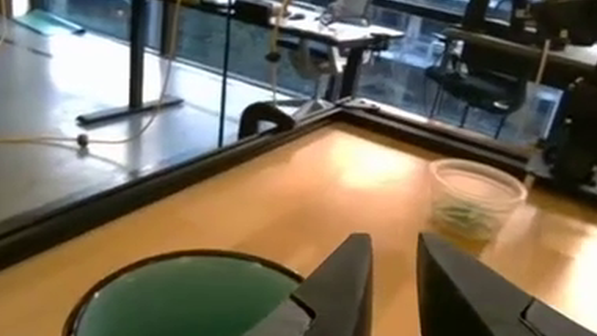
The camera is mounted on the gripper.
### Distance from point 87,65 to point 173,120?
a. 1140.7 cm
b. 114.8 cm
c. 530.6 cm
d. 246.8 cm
b

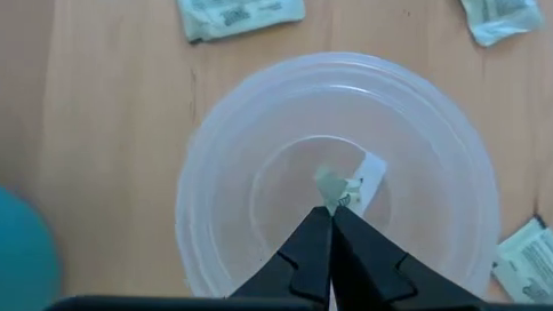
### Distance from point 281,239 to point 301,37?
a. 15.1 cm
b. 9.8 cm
b

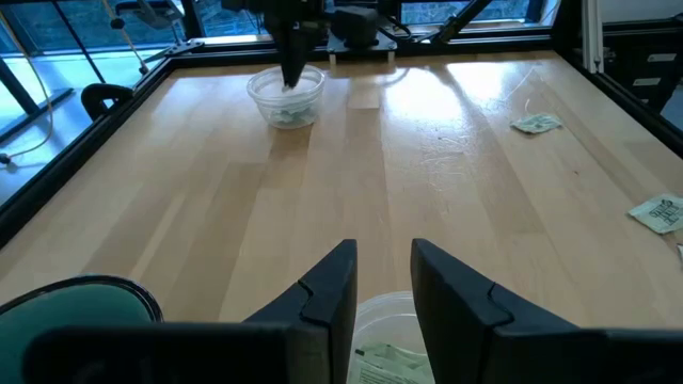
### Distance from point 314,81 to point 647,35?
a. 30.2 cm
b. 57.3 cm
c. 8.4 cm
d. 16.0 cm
b

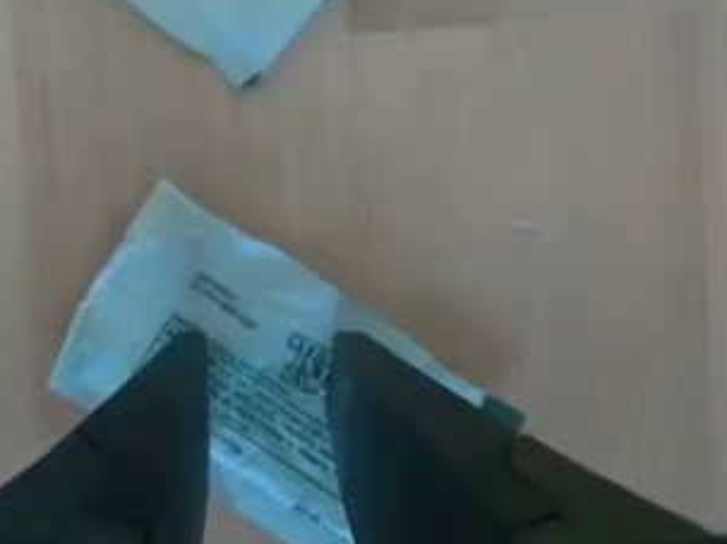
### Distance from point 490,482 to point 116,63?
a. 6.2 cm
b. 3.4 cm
a

